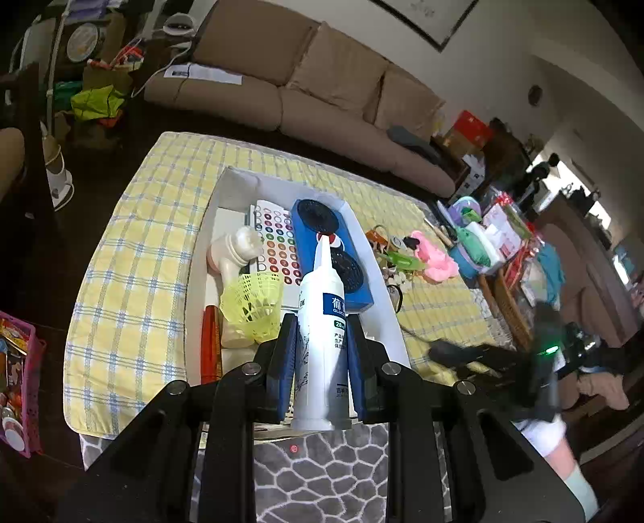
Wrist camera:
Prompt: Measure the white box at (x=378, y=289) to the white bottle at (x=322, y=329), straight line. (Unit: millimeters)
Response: 203mm.

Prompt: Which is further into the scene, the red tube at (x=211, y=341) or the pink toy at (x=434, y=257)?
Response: The pink toy.

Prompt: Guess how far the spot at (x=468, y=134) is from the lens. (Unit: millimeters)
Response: 1827mm.

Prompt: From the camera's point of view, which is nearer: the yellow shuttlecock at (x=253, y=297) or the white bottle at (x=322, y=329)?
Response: The white bottle.

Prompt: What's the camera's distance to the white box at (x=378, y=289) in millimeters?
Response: 295mm.

